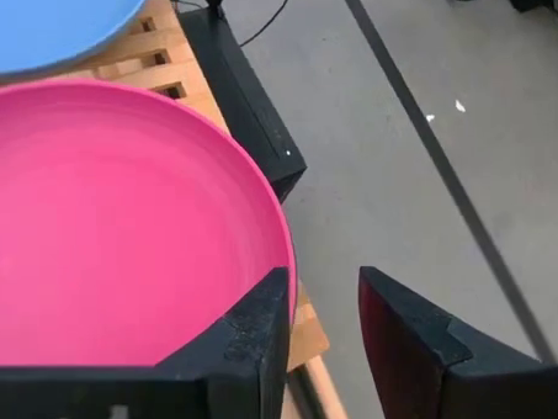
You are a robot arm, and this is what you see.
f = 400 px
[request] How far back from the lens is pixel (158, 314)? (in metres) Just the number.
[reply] 0.219
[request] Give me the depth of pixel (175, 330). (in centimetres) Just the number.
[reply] 21.8
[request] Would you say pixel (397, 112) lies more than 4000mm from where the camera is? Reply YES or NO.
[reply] NO
